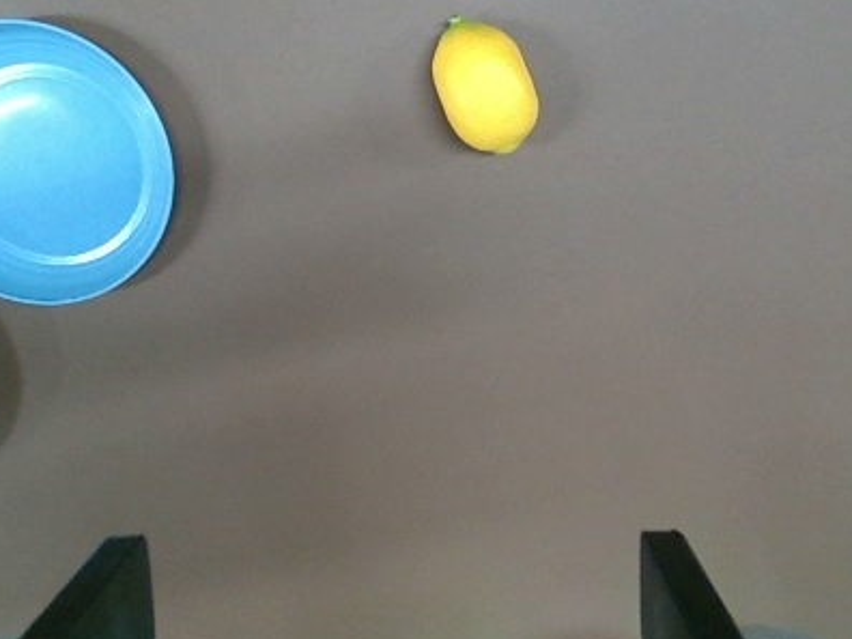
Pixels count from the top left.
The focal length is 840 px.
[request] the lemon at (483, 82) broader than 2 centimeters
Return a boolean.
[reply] true
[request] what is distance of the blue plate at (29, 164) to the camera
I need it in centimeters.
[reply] 57.5 centimeters
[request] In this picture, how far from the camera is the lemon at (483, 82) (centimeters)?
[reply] 49.7 centimeters
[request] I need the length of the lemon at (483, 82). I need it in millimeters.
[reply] 90 millimeters
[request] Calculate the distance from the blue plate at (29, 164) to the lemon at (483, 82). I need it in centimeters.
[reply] 32.5 centimeters
